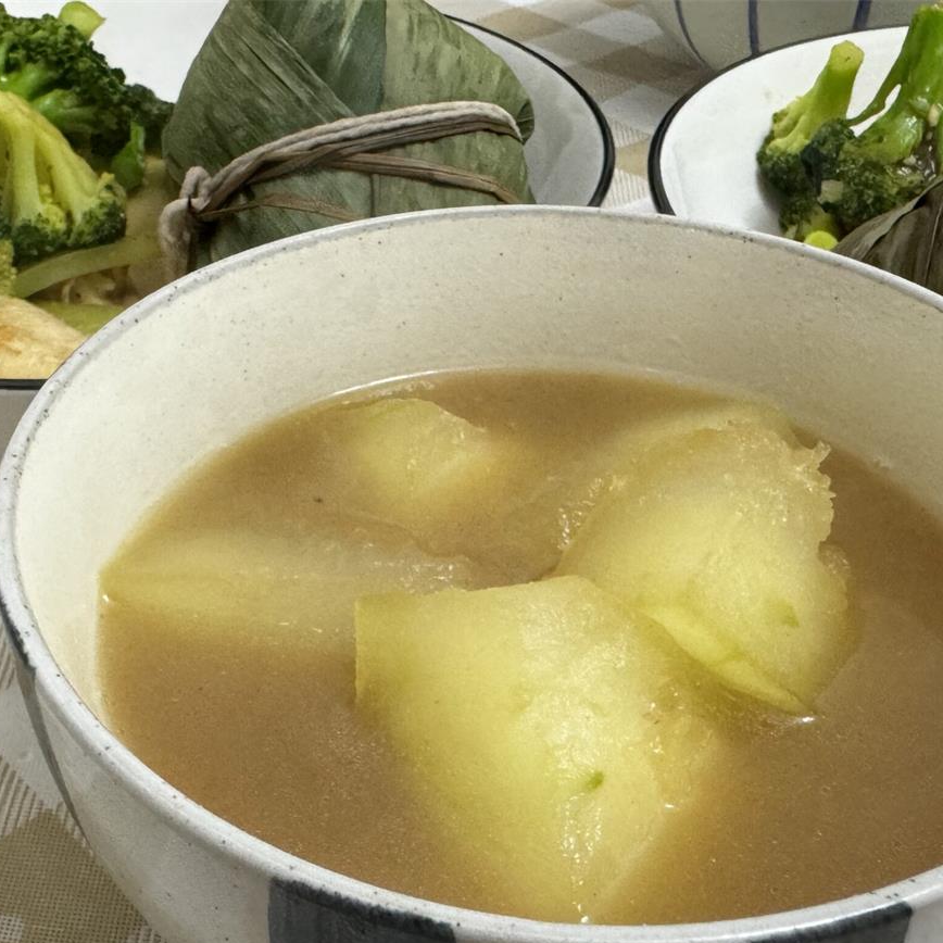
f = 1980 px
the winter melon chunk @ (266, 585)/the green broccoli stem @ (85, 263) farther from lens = green broccoli stem
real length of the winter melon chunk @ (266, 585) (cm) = 4.7
